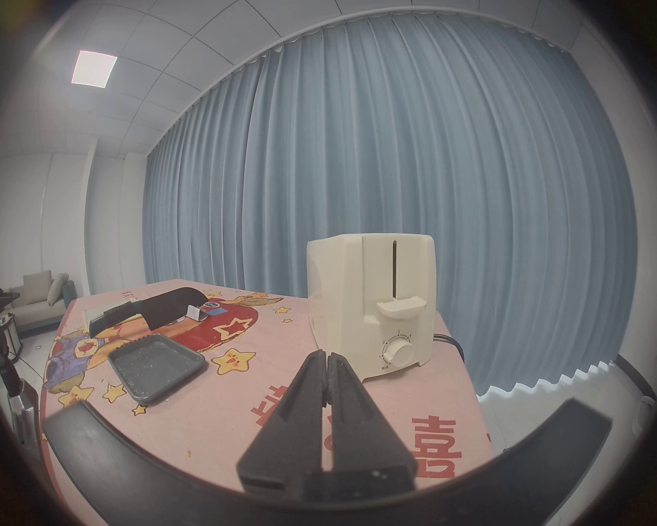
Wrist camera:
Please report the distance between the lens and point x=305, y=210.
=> Point x=305, y=210 lies at roughly 39.9 in from the camera.
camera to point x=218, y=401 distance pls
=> Measured from the camera, point x=218, y=401 is 5.3 in away.
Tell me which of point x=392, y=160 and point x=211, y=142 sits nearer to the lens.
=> From the camera's viewpoint, the closer of point x=392, y=160 and point x=211, y=142 is point x=392, y=160.
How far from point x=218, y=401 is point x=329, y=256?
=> The distance from point x=329, y=256 to point x=218, y=401 is 7.8 in.
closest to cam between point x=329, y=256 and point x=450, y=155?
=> When point x=329, y=256 and point x=450, y=155 are compared by distance to the camera, the closer is point x=329, y=256.
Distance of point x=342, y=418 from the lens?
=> Point x=342, y=418 is at a depth of 1.9 in.
